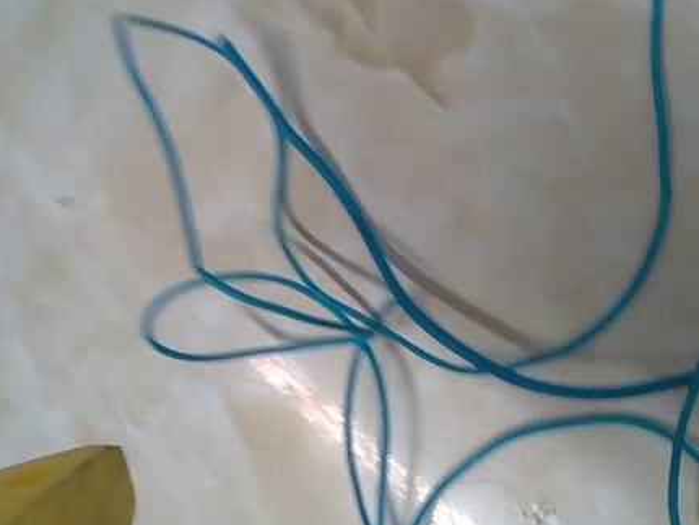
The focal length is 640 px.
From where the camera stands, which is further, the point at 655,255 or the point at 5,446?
the point at 5,446

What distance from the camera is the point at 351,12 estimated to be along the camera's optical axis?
0.172 m

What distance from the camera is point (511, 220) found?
152mm

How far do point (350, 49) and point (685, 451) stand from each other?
12.9 centimetres

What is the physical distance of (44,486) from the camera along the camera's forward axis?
3.20 inches

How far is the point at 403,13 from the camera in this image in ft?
0.543

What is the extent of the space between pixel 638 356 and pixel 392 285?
62 mm

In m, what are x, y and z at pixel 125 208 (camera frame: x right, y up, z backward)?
(-0.070, 0.017, -0.207)

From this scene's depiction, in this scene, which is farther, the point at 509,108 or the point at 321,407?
the point at 321,407

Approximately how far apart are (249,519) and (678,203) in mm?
140

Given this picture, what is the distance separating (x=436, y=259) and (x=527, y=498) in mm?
61

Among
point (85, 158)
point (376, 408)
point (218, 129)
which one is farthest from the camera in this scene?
point (85, 158)

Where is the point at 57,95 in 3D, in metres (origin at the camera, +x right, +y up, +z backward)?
(-0.098, 0.057, -0.222)

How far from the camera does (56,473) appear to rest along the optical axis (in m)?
0.086

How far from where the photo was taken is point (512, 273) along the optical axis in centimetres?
15.1

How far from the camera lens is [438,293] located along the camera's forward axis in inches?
6.30

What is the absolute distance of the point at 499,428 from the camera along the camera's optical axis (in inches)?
5.99

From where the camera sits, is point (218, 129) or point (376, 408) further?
point (218, 129)

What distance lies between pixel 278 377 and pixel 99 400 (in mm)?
67

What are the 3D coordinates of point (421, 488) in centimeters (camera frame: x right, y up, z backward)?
(1.8, -5.6, -16.1)

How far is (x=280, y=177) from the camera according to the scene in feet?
0.596

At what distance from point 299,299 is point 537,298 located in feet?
0.213

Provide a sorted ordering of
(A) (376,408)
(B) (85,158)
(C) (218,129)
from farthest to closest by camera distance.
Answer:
(B) (85,158), (C) (218,129), (A) (376,408)
